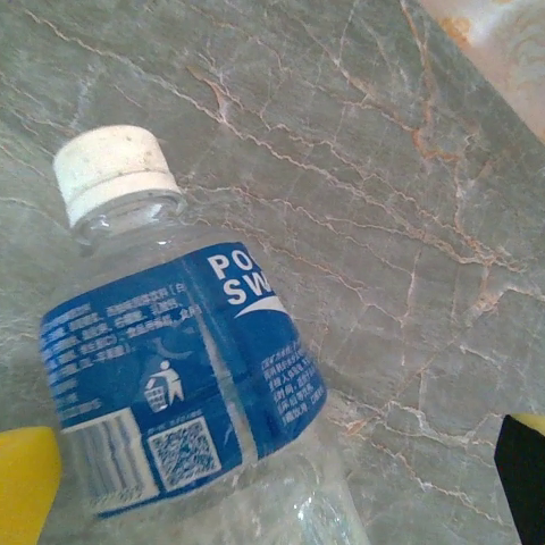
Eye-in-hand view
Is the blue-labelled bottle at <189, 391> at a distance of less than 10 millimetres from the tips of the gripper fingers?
No.

